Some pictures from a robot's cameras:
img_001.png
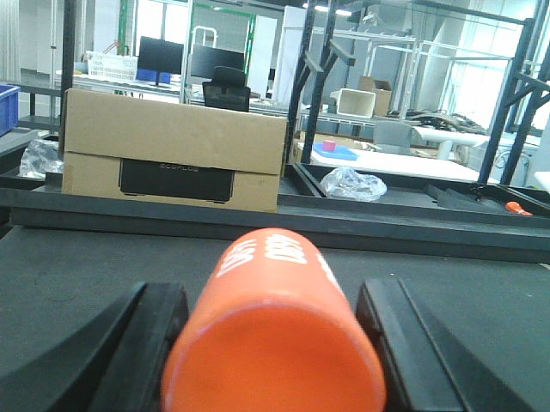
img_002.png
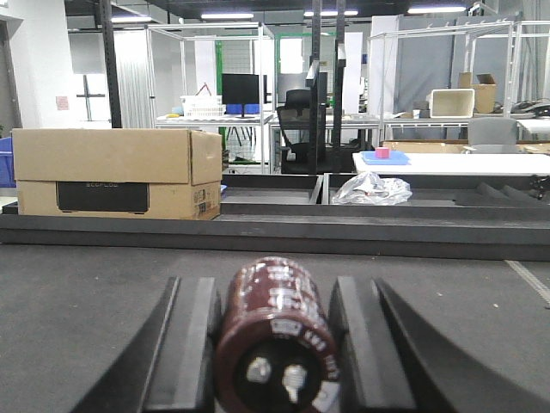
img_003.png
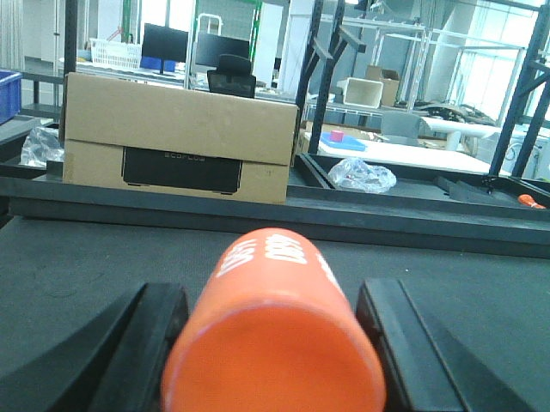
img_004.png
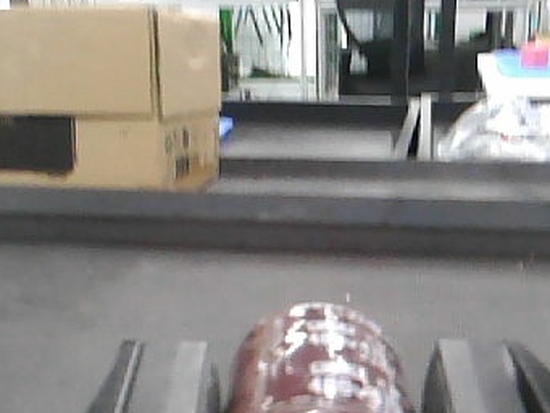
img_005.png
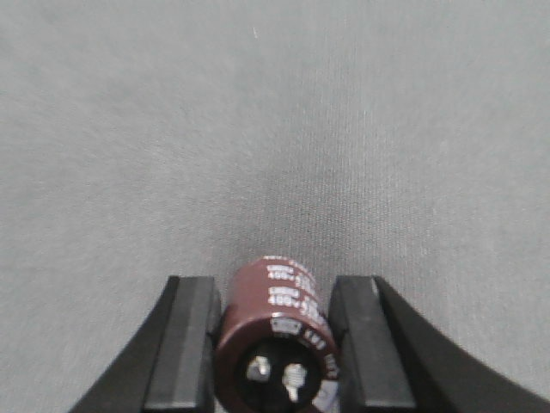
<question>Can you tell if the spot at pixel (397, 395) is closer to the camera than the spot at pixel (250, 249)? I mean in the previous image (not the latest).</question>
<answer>Yes.</answer>
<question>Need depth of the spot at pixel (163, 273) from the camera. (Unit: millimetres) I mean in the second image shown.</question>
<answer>I'd estimate 906mm.</answer>
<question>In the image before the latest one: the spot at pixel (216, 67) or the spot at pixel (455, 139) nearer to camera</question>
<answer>The closer one is the spot at pixel (216, 67).</answer>
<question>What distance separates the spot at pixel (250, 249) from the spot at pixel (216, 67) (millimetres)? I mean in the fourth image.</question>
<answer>Best guess: 307mm.</answer>
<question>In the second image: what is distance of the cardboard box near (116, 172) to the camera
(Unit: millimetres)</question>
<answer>Maybe 1033mm.</answer>
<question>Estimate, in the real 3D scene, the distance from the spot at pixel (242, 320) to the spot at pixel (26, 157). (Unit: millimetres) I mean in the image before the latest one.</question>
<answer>Roughly 382mm.</answer>
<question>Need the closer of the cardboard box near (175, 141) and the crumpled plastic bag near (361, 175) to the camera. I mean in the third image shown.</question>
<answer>That's the cardboard box.</answer>
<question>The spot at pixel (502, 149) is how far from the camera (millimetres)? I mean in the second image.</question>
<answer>The depth is 2955mm.</answer>
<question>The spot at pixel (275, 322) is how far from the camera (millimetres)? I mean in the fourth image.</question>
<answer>Looks like 142mm.</answer>
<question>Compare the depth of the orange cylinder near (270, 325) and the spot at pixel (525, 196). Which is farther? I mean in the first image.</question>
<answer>The spot at pixel (525, 196), it's more distant.</answer>
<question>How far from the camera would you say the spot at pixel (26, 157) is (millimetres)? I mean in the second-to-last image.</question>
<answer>It's about 1020mm away.</answer>
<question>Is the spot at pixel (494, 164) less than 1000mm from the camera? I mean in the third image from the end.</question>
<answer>No.</answer>
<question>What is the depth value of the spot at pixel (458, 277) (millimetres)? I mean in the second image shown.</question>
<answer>Somewhere near 860mm.</answer>
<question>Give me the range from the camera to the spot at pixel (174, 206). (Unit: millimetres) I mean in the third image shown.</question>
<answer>885mm or so.</answer>
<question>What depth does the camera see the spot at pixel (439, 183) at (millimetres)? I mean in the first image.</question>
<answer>It's roughly 2029mm from the lens.</answer>
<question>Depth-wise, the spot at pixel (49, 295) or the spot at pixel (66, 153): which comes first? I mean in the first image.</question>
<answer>The spot at pixel (49, 295), by the look of it.</answer>
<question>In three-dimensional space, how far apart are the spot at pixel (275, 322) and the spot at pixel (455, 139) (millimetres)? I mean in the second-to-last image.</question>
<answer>That's roughly 1470mm.</answer>
